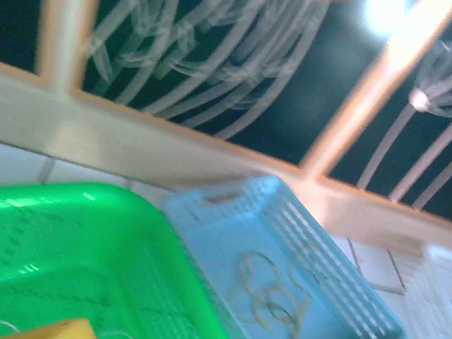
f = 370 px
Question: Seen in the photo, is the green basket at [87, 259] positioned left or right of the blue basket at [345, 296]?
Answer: Left

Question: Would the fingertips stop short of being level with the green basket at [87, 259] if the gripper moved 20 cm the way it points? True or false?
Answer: True

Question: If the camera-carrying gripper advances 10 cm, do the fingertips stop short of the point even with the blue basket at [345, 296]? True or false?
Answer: True

